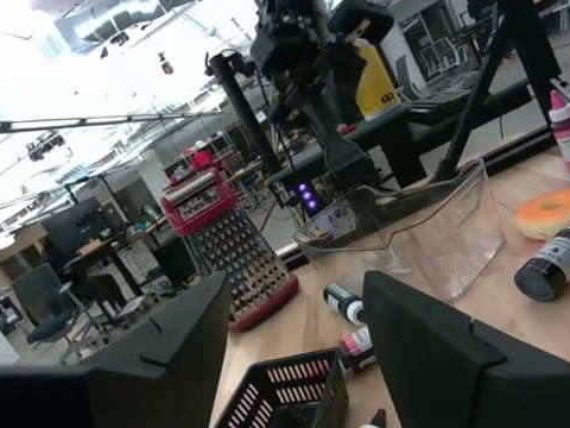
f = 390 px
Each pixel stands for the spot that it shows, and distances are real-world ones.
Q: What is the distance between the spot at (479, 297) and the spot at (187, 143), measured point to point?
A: 488 cm.
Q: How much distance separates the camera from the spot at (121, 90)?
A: 461 cm.
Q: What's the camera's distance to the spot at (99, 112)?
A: 454 cm.
